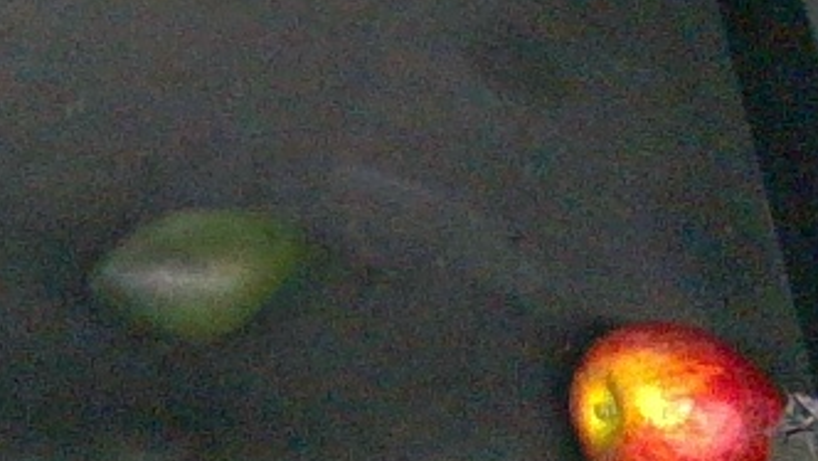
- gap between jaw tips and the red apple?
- 32.4 centimetres
